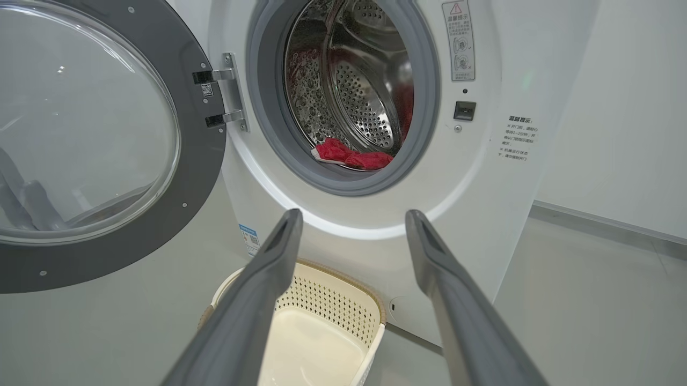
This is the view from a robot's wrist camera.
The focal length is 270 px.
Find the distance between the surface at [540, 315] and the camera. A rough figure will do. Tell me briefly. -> Looks like 58 cm.
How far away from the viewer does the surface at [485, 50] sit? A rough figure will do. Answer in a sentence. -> I'd estimate 26 cm.
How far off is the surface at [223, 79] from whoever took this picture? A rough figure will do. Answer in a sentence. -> It's about 44 cm away.
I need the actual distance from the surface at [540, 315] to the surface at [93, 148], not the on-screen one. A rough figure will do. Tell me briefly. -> ~87 cm
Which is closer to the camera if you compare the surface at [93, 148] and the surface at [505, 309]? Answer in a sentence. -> The nearer one is the surface at [93, 148].
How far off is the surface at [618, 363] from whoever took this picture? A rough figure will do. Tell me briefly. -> Roughly 48 cm.
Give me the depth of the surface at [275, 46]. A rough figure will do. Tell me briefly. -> Maybe 43 cm.
